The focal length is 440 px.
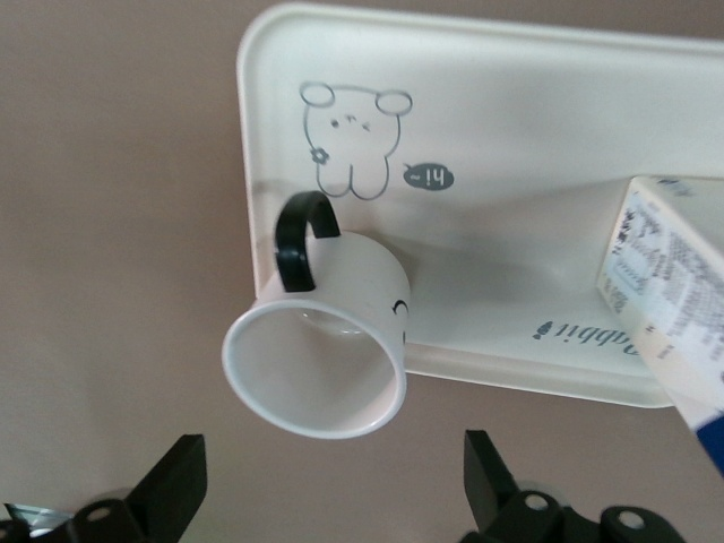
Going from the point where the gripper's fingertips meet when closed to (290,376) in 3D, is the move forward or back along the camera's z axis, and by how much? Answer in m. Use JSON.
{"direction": "forward", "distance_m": 0.107}

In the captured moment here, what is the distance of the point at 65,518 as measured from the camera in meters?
0.54

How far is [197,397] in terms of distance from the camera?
0.38m

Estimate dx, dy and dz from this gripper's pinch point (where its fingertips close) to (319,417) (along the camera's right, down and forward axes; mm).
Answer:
(-17, 21, 93)

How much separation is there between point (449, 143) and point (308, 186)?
0.09 meters

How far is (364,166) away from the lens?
0.25 metres

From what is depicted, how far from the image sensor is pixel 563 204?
0.24 m

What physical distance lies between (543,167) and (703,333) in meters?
0.11

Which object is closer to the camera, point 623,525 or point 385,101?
point 623,525

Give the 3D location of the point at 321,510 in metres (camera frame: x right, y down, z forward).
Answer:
(-0.045, 0.241, 0.447)

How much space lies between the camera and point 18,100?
0.26 m

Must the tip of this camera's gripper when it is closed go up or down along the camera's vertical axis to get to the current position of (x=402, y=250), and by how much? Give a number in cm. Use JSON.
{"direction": "up", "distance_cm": 7.8}

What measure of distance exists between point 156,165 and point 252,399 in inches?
6.08

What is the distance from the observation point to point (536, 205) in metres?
0.24

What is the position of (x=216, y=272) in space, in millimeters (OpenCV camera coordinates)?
(-104, -3, 306)

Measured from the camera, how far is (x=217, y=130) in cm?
25.2

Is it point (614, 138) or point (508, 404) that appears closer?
point (614, 138)

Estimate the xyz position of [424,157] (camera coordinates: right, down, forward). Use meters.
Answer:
(0.033, -0.065, 0.241)

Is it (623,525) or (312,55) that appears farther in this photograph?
(312,55)

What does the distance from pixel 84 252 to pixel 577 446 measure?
0.40m

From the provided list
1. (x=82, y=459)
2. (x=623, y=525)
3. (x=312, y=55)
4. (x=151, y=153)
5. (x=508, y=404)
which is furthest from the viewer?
(x=82, y=459)

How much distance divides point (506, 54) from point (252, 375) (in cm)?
21.2

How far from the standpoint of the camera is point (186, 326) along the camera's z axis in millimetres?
338

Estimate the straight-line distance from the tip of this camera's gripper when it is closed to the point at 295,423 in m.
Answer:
0.10

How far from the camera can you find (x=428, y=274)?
0.28 metres

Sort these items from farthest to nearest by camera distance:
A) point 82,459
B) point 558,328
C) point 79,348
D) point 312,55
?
point 82,459
point 79,348
point 558,328
point 312,55

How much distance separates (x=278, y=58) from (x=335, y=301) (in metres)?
0.13
